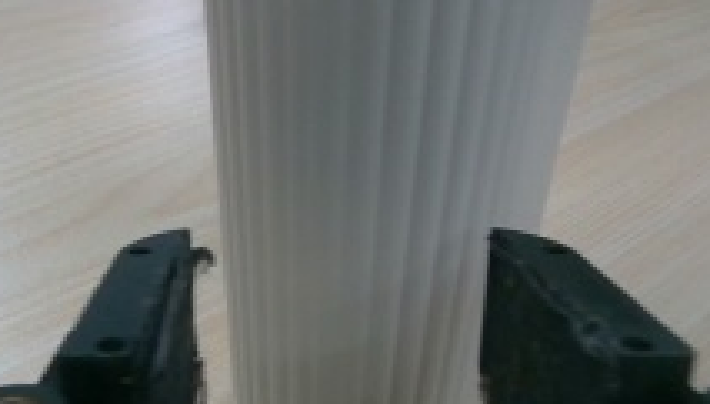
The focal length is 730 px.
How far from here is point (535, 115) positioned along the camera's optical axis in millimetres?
105

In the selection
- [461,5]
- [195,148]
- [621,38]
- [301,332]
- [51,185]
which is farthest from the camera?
[621,38]

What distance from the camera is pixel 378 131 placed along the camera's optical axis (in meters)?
0.109

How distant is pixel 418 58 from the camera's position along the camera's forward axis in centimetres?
10.4

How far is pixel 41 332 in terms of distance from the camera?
0.188 metres

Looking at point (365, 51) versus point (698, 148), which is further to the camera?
point (698, 148)

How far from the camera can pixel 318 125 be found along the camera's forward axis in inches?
4.33

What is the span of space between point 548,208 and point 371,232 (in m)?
0.143

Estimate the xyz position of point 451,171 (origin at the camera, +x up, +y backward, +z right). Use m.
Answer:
(0.004, -0.111, 0.014)

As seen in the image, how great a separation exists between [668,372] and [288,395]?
75 millimetres

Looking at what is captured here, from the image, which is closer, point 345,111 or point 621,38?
point 345,111

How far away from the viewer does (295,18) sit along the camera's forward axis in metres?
0.104

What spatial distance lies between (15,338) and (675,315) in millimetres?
179

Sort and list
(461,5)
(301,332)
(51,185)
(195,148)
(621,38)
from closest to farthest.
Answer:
(461,5)
(301,332)
(51,185)
(195,148)
(621,38)

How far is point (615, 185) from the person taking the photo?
0.260 metres

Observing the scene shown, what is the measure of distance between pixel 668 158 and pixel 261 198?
0.661 ft

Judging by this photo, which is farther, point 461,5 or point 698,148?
point 698,148

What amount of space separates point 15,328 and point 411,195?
13.1 centimetres

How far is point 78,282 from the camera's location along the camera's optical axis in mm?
207

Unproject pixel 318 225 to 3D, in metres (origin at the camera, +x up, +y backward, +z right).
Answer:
(-0.004, -0.118, -0.006)

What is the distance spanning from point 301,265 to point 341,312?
0.035 ft

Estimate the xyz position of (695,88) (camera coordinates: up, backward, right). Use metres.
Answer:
(0.048, -0.328, 0.145)

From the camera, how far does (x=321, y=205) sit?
0.381ft
